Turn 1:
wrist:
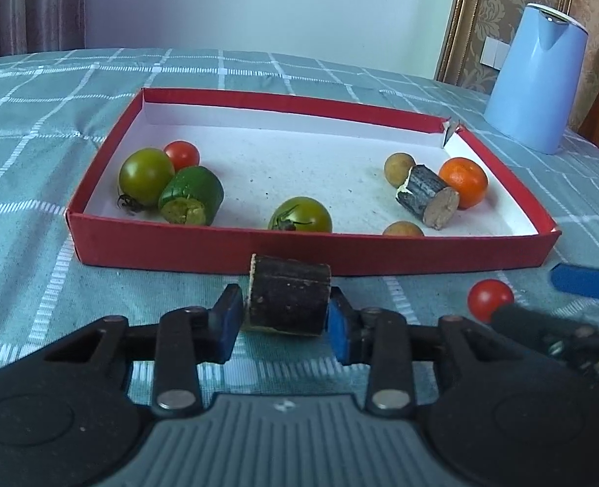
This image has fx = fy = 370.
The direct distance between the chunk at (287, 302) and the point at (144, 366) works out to 6.4 centimetres.
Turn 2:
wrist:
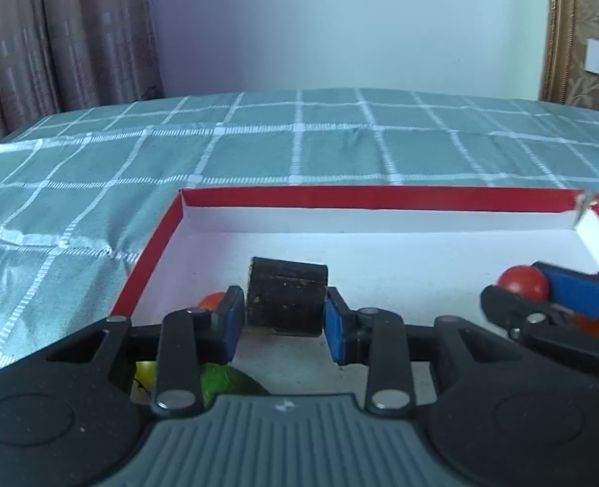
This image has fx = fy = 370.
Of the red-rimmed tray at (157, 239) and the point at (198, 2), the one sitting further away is the point at (198, 2).
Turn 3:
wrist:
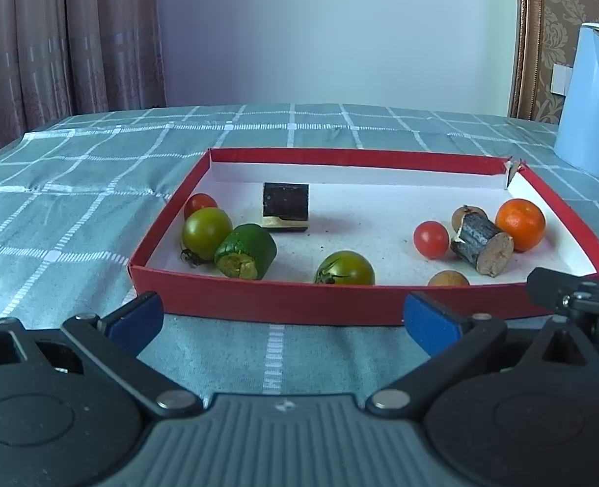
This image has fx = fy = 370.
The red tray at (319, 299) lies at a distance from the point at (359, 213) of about 13.6 centimetres.
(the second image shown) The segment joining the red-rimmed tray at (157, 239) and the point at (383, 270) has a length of 13.8 centimetres.
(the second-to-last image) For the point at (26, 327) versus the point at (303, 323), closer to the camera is the point at (303, 323).
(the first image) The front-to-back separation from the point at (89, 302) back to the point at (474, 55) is 75.2 centimetres.
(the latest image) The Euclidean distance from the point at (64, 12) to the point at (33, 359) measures 109.5 centimetres.
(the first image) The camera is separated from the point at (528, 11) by 41.1 centimetres.
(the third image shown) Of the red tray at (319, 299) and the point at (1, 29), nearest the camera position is the red tray at (319, 299).
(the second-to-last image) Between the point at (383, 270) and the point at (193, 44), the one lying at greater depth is the point at (193, 44).
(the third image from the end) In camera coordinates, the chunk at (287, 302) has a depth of 14.1 centimetres.
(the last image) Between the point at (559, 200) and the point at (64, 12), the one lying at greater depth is the point at (64, 12).
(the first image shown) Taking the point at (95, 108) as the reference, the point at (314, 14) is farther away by 65.4 centimetres.
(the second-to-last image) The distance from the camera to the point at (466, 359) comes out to 7.4 centimetres.
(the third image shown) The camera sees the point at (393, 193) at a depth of 33.2 centimetres.
